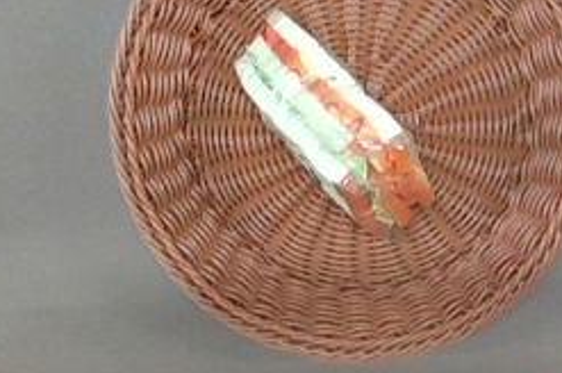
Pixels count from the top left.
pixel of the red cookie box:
no red cookie box in view
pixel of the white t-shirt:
not in view
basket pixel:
[192, 194]
